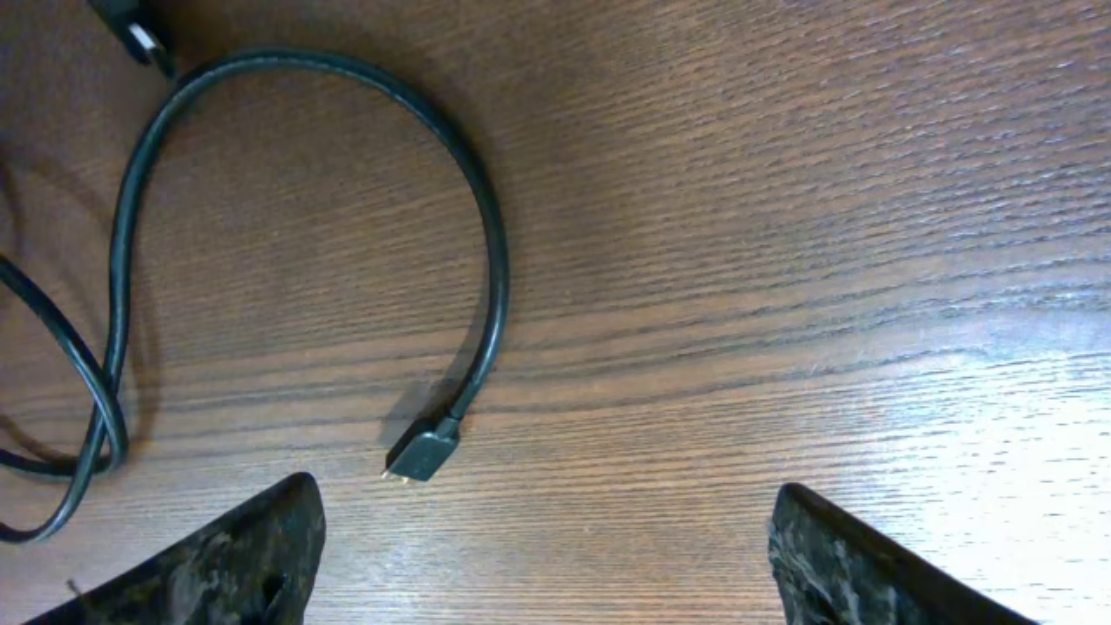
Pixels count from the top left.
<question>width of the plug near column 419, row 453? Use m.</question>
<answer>about 0.015 meters</answer>
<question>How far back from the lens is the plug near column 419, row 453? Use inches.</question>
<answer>about 7.1 inches</answer>
